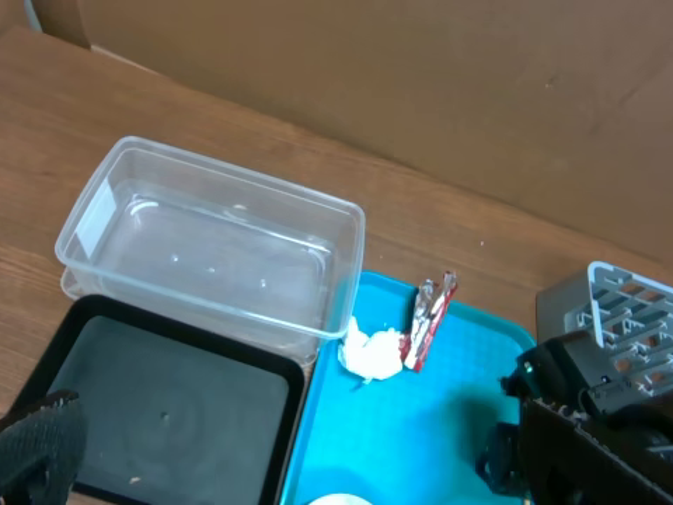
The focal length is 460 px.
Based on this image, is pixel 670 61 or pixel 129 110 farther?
pixel 129 110

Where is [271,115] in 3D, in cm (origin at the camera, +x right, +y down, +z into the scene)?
(-11.1, -23.0, 76.2)

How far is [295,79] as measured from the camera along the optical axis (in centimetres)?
69.6

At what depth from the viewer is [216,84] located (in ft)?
2.408

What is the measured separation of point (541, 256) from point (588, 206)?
0.111 m

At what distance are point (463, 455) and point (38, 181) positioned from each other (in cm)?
64.3

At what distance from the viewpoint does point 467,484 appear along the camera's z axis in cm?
54.1

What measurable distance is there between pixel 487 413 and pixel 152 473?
408 millimetres

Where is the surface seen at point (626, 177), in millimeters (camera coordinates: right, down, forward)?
(436, -113, 716)

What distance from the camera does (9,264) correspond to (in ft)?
1.669

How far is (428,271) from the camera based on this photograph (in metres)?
0.690

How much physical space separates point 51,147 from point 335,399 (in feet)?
1.684

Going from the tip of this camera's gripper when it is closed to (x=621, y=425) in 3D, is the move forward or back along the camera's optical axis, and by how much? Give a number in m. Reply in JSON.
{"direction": "forward", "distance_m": 0.271}

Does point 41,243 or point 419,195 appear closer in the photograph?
point 41,243

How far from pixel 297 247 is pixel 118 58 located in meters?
0.450

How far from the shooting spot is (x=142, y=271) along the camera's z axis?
55.2 cm

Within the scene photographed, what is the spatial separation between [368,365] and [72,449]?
1.601 ft

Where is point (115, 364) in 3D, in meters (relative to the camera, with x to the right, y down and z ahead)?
(-0.246, 0.124, 0.488)

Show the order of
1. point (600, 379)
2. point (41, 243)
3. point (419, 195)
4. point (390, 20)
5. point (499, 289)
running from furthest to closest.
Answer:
1. point (419, 195)
2. point (499, 289)
3. point (390, 20)
4. point (41, 243)
5. point (600, 379)

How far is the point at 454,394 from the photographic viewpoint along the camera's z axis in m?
0.596

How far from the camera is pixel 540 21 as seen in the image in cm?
55.8

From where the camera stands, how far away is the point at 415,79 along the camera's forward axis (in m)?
0.655

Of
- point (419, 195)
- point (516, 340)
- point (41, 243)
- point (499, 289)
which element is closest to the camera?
point (41, 243)

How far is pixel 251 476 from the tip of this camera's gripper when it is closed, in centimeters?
43.8

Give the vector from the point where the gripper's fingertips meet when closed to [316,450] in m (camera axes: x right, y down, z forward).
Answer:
(-0.016, 0.189, 0.415)

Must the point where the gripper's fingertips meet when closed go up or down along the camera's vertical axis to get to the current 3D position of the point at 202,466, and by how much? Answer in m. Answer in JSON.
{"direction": "down", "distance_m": 0.190}

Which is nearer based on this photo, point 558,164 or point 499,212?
point 558,164
